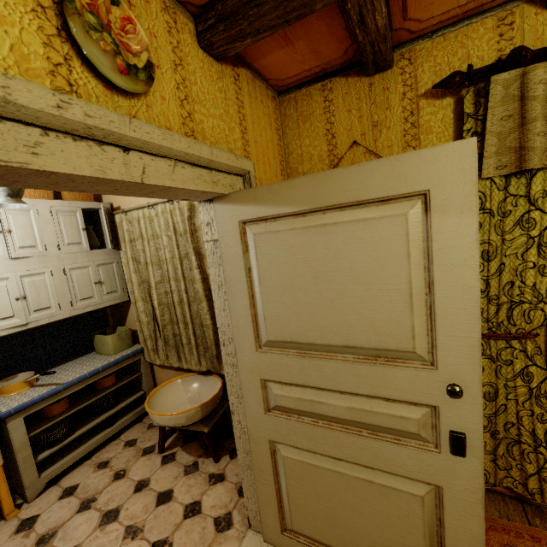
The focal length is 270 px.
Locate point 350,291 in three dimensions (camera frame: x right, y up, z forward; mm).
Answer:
(332, -79, 1173)

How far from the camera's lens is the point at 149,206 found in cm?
271

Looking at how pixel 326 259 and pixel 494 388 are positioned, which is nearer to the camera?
pixel 326 259

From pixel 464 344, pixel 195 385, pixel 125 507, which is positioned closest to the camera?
pixel 464 344

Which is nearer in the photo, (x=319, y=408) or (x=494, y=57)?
(x=319, y=408)

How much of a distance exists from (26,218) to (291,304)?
8.39 ft

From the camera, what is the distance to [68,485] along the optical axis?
2.35m

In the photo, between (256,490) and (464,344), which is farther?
(256,490)

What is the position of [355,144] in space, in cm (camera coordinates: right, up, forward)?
(55, 87, 185)

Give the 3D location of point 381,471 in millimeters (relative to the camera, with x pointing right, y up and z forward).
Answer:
(505, -924, 1277)

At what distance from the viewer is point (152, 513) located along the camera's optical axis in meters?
2.00

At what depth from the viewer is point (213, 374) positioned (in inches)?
111

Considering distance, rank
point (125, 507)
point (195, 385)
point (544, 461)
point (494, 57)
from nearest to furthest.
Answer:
point (494, 57) < point (544, 461) < point (125, 507) < point (195, 385)

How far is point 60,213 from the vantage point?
2631 millimetres

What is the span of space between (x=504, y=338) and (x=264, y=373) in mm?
1391

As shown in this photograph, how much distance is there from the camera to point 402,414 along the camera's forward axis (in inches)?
46.0

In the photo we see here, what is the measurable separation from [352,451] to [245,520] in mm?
1155

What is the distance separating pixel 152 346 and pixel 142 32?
286 cm

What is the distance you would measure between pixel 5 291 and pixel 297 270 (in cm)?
250

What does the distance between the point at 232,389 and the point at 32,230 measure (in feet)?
7.55

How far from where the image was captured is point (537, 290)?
146 cm

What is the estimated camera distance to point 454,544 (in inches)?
45.8

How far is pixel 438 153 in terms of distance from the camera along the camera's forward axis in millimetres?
948
